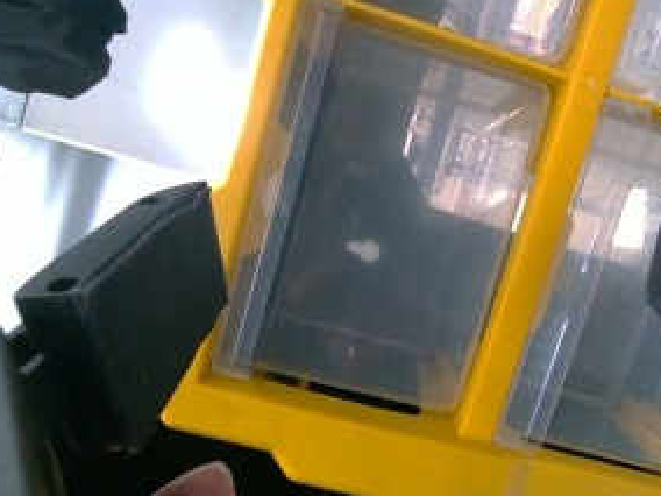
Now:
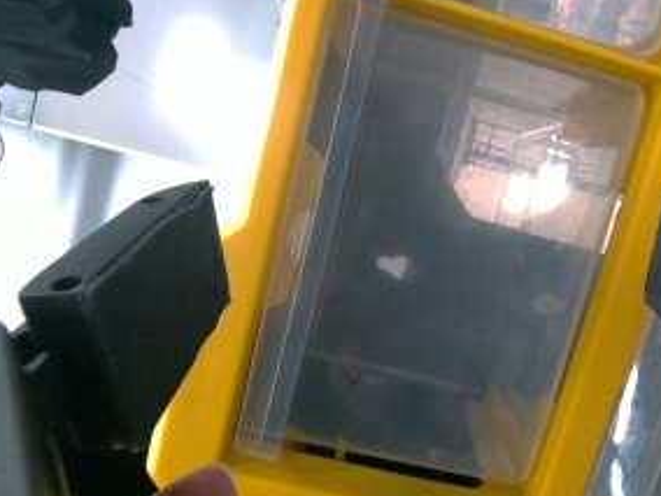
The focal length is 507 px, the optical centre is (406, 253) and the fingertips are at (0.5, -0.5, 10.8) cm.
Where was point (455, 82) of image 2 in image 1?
[398, 80]
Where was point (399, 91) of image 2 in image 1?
[352, 86]
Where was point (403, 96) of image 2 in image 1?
[356, 90]
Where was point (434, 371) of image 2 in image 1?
[391, 334]
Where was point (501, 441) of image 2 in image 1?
[440, 383]
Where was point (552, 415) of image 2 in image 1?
[476, 354]
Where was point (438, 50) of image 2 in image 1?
[383, 53]
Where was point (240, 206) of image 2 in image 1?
[221, 172]
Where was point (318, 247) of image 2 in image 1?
[284, 206]
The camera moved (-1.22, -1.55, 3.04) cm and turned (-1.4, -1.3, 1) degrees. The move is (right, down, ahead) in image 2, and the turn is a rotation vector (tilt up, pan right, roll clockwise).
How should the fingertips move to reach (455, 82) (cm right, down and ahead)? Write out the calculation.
In image 1: (398, 80)
Lens distortion: small
Without the rotation = (398, 80) rotated by (1.4, 1.3, -1) degrees = (406, 66)
Parallax in x = 406 - 455 = -49 px
Pixels from centre = 406 - 406 = 0 px
Depth = (focal length · move right - pixels from centre · move ahead) / parallax = (507 · (-1.22) - 0 · 3.04) / (-49) = (-618.54 - 0) / (-49) = -618.54 / (-49) = 12.6 cm
Right of the camera = (x - centre x) · depth / focal length = (455 - 406) · 12.6 / 507 = 1.2 cm
Down from the camera = (y - centre y) · depth / focal length = (82 - 253) · 12.6 / 507 = -4.2 cm
Offset = (right, down, depth) - fingertips = (1.2, -4.2, 12.6) - (0.5, -0.5, 10.8) = (0.7, -3.7, 1.8) cm
If I closed now, would that point be between the fingertips? no
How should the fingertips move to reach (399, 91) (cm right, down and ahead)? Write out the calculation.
In image 1: (352, 86)
Lens distortion: small
Without the rotation = (352, 86) rotated by (1.4, 1.3, -1) degrees = (360, 73)
Parallax in x = 360 - 399 = -39 px
Pixels from centre = 360 - 406 = -46 px
Depth = (focal length · move right - pixels from centre · move ahead) / parallax = (507 · (-1.22) - (-46) · 3.04) / (-39) = (-618.54 - (-139.84)) / (-39) = -478.7 / (-39) = 12.3 cm
Right of the camera = (x - centre x) · depth / focal length = (399 - 406) · 12.3 / 507 = -0.2 cm
Down from the camera = (y - centre y) · depth / focal length = (91 - 253) · 12.3 / 507 = -3.9 cm
Offset = (right, down, depth) - fingertips = (-0.2, -3.9, 12.3) - (0.5, -0.5, 10.8) = (-0.7, -3.4, 1.5) cm
If I closed now, would that point be between the fingertips? no
